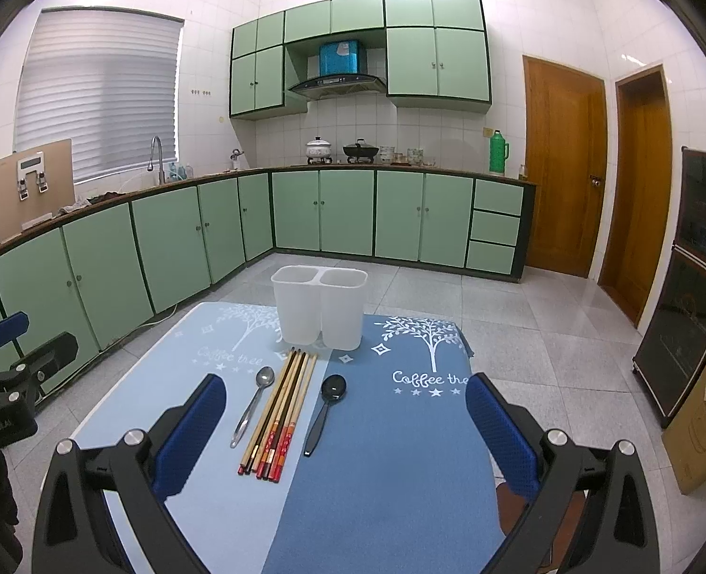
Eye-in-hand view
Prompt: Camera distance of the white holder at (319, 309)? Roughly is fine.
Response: 47 centimetres.

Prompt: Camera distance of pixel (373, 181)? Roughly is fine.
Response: 209 centimetres.

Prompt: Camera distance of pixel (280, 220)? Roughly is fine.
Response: 249 centimetres.

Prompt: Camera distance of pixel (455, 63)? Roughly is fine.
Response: 157 centimetres.

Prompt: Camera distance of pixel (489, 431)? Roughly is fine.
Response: 9 centimetres.

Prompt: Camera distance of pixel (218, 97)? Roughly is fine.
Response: 209 centimetres.

